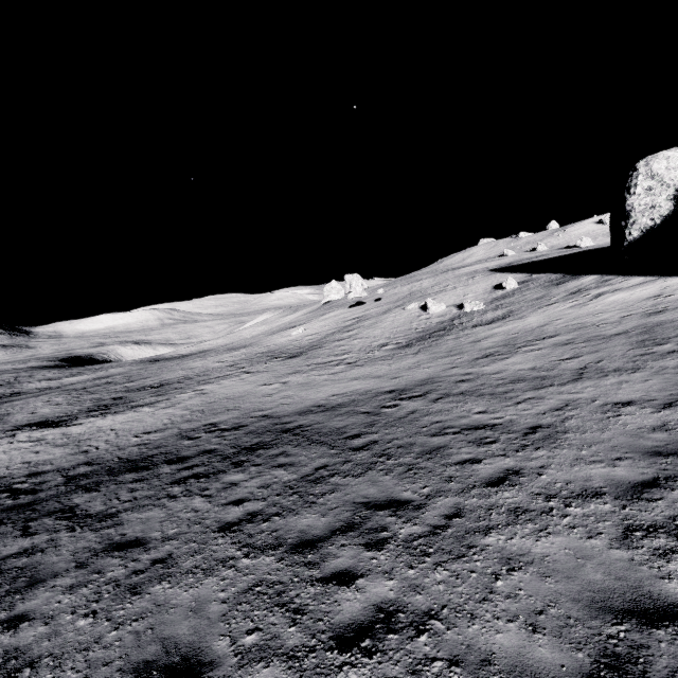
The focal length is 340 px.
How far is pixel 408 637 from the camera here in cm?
420

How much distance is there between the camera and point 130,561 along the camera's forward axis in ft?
22.8

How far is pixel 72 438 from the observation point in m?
20.1

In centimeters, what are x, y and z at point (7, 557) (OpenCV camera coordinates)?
(-791, 523, 810)

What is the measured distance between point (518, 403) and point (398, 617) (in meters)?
7.95

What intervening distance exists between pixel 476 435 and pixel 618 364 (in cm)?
635

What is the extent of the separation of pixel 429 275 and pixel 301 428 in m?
57.3

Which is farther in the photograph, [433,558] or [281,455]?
[281,455]

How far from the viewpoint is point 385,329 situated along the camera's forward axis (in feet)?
108

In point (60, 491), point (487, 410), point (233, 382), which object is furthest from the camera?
point (233, 382)

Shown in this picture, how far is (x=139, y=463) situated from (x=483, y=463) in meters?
12.5

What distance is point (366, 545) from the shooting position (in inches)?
236

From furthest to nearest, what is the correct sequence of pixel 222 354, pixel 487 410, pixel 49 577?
pixel 222 354 > pixel 487 410 > pixel 49 577

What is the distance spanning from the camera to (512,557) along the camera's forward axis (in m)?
5.04

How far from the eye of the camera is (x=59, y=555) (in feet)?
25.5

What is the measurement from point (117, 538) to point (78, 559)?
2.44ft

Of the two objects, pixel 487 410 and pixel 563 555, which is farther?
pixel 487 410

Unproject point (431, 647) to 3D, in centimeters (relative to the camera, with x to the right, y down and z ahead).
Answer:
(110, 365, 401)

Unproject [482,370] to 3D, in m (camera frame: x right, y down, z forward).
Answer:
(6.24, 1.36, 14.73)

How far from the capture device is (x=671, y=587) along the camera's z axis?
13.4ft

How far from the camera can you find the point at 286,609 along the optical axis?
4984 millimetres

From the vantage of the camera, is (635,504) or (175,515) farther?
(175,515)

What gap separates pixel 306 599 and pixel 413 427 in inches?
252
